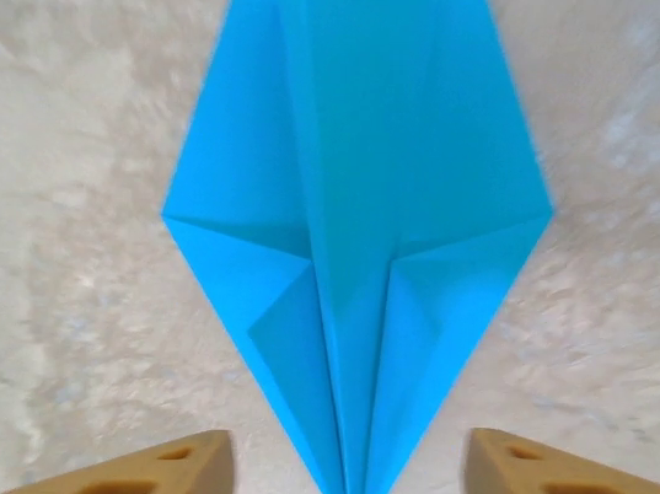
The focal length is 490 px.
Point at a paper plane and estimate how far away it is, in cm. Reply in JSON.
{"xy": [350, 230], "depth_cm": 15.2}
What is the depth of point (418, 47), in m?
0.154
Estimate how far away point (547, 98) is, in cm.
17.1
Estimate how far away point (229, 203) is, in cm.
15.7
